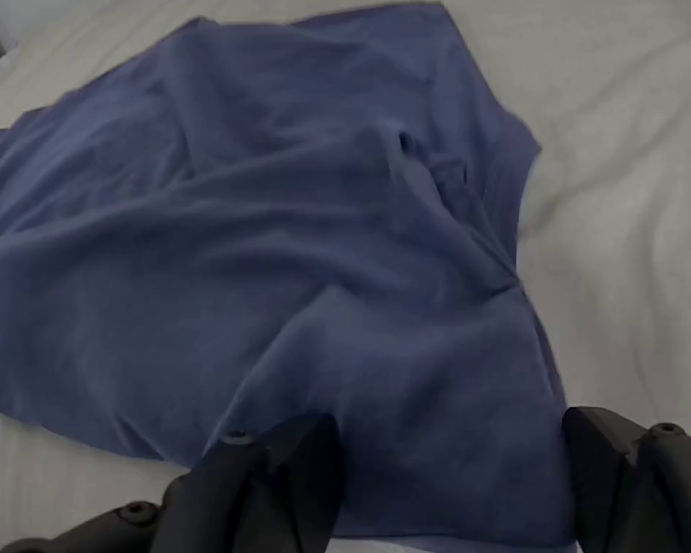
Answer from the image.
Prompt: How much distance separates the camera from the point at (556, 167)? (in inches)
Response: I'd estimate 7 inches.

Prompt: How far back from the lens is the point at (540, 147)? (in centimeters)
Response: I'd estimate 17 centimeters.

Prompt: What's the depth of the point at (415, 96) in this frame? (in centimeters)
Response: It's 20 centimeters away.

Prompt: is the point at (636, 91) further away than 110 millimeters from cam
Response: Yes

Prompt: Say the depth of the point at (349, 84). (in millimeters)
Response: Roughly 221 millimeters.

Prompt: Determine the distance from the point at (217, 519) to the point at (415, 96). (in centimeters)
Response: Around 20 centimeters, point to point.

